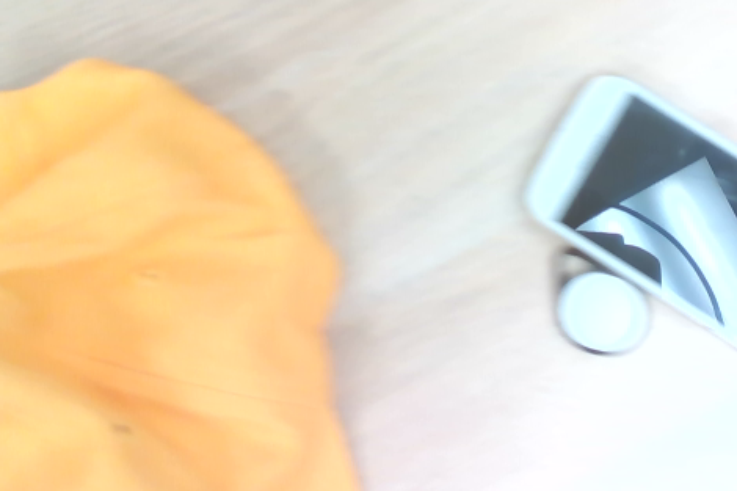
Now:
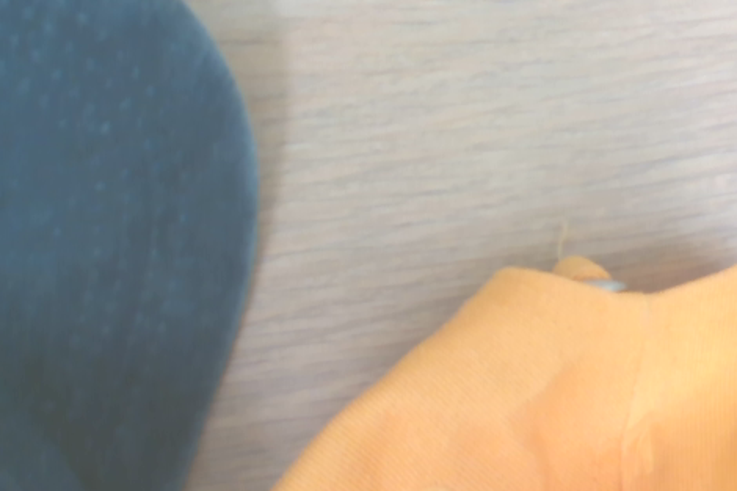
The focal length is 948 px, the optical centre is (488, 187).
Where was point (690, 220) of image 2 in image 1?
[147, 48]
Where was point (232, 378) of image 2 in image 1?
out of view
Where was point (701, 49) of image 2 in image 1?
out of view
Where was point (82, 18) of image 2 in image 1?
out of view
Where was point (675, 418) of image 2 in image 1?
[94, 138]
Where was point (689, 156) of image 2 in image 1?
[138, 12]
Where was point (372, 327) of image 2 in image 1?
out of view
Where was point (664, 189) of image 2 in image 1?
[128, 33]
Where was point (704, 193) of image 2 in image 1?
[152, 31]
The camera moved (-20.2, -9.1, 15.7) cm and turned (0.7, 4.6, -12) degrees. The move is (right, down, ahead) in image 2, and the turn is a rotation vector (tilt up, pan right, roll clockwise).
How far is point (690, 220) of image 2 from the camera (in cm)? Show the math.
In image 1: (147, 48)
Lens distortion: small
Corrected for the turn = (147, 48) rotated by (-0.7, -4.6, 12) degrees = (97, -22)
Parallax in x = 97 - 690 = -593 px
Pixels from centre = 97 - 488 = -391 px
Depth = (focal length * move right - pixels from centre * move ahead) / parallax = (948 * (-20.2) - (-391) * 15.7) / (-593) = (-19149.6 - (-6138.7)) / (-593) = -13010.9 / (-593) = 21.9 cm
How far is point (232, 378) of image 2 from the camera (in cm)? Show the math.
In image 1: out of view, so can't triangulate
Estimated depth ≈ 21.2 cm
